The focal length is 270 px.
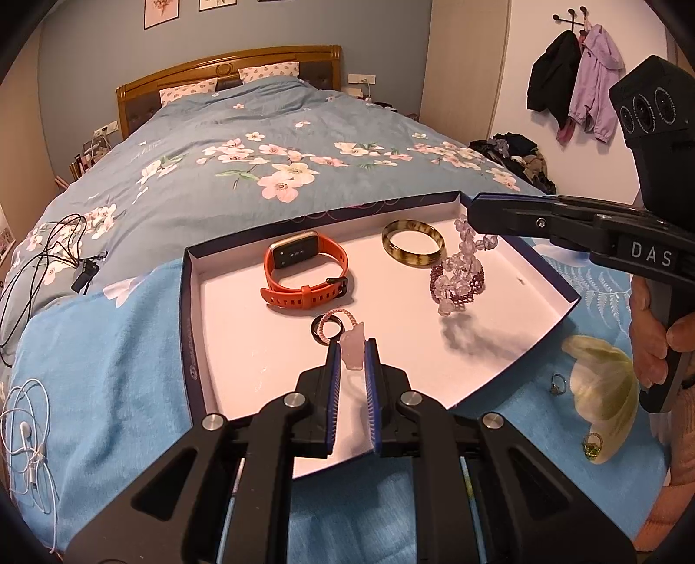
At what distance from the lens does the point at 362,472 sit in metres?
0.116

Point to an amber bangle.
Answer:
[413, 248]

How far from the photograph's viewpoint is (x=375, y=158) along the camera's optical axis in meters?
0.664

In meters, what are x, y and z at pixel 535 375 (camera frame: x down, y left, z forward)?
(0.072, -0.140, 0.158)

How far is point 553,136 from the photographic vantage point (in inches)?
43.22

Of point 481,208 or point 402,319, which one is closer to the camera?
point 481,208

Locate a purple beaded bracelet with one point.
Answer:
(474,291)

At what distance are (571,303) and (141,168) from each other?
0.979 meters

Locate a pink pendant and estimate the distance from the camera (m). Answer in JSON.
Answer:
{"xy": [353, 349], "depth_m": 0.129}

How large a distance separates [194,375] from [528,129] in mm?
1978

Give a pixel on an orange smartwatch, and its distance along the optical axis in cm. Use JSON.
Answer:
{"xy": [304, 271], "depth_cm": 21.9}

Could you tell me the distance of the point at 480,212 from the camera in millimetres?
120

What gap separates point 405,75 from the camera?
6.152 ft

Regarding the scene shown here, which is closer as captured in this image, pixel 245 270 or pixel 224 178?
pixel 245 270

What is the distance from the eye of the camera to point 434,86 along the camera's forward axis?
1.873 metres

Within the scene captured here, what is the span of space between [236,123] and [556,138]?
5.658 feet

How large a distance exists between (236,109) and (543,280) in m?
1.458

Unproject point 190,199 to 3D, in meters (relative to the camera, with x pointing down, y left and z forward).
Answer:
(-0.137, 0.273, 0.381)

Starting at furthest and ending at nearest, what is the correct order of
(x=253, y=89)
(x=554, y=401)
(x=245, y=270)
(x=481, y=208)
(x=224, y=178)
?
(x=253, y=89) > (x=224, y=178) > (x=245, y=270) > (x=554, y=401) > (x=481, y=208)

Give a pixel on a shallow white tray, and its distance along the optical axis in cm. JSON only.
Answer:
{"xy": [243, 339], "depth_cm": 17.1}

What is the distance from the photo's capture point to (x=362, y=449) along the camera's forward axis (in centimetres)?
12.6

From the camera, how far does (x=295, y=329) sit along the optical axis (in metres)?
0.180

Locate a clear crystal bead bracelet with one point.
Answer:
(461, 271)
